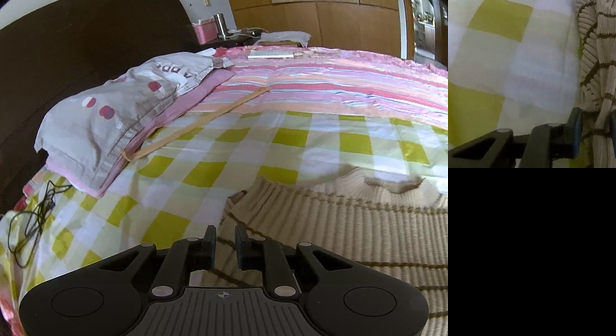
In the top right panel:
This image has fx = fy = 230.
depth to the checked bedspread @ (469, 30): 22 cm.
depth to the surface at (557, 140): 10 cm.
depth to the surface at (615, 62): 18 cm.
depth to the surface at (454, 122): 17 cm.
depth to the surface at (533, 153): 8 cm.
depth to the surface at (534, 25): 23 cm.
